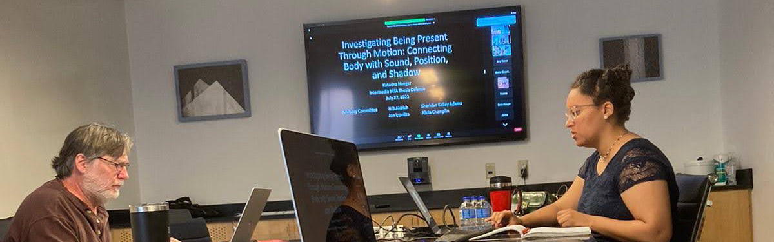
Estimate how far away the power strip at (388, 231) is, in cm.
281.3
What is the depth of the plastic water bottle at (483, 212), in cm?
301.0
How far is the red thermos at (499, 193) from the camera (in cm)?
298.4
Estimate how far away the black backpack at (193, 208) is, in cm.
511.3
